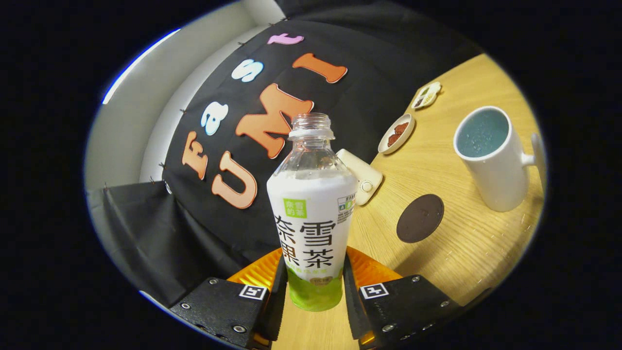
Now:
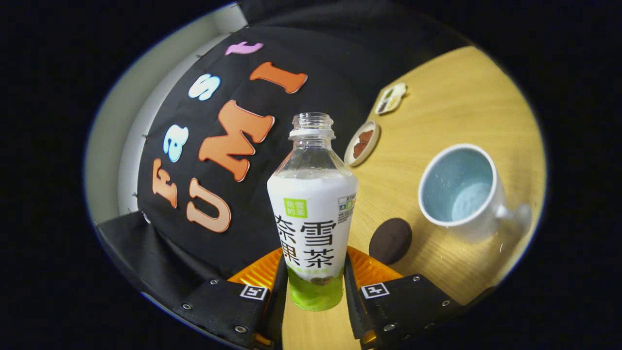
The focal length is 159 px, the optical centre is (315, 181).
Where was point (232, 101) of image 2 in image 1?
[274, 84]
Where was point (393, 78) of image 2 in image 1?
[430, 78]
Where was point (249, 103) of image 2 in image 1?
[290, 88]
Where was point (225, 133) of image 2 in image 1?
[265, 112]
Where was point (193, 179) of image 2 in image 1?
[226, 152]
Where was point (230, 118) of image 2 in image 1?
[270, 100]
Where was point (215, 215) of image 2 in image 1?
[241, 190]
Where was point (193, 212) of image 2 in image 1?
[219, 185]
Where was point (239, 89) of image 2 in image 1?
[281, 75]
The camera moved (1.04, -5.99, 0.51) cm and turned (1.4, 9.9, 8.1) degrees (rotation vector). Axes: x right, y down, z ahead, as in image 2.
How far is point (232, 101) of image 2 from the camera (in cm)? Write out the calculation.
Match in image 1: (274, 84)
Lens distortion: too large to triangulate
Depth ~ 60.0 cm
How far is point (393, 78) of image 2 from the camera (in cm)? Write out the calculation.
Match in image 1: (430, 78)
Lens distortion: too large to triangulate
Depth ~ 64.8 cm
